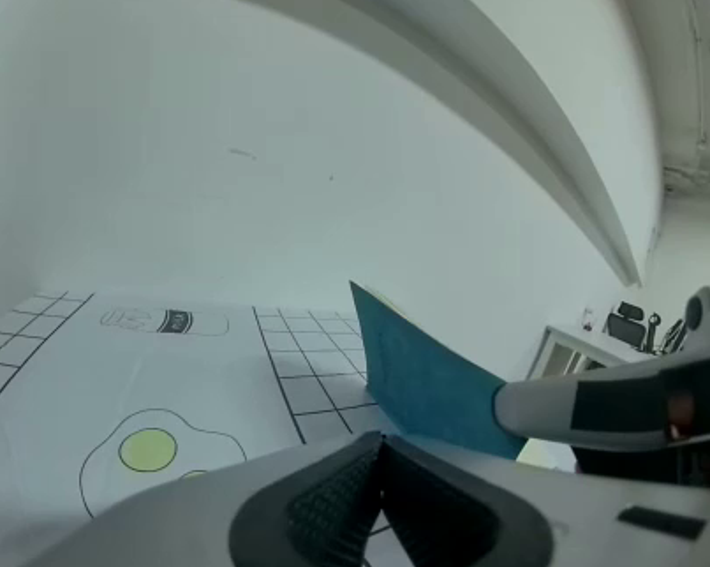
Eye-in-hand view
- What's the distance from my viewpoint to point (245, 154) (mm)? A rough figure will do.
- 443 millimeters.
- am i right that point (150, 416) is further from camera than point (436, 314)
- No.
- So how far away from us is point (550, 432) in this picture (mm)? A rough figure will do.
- 85 millimeters.
- What is the distance between the camera and point (178, 372) (mm)? A rough figure will do.
- 264 millimeters.
- What's the depth to point (562, 307) (mm)? A rough figure will do.
- 1330 millimeters.
- What is the depth value of point (451, 291) (mm)? A rough figure will do.
- 785 millimeters.
- how far apart point (245, 154) and point (562, 307)
(in mm) A rough figure will do.
- 1736 millimeters.
